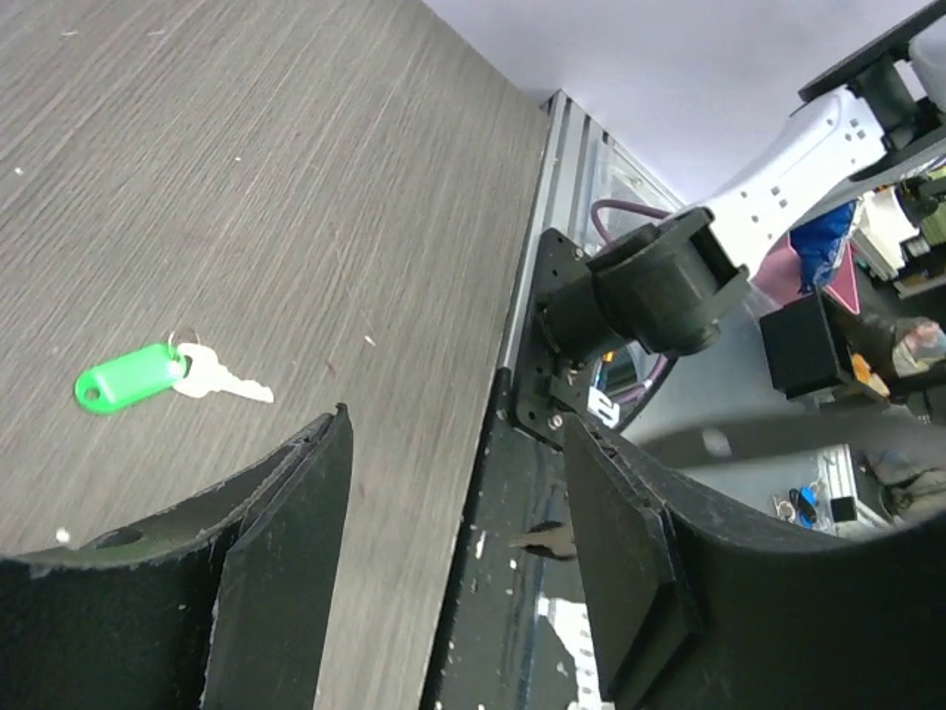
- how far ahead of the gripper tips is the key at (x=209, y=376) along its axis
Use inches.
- 4.0 in along the approach axis.
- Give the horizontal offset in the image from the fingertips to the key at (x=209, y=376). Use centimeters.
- 13.2 cm to the left, roughly.
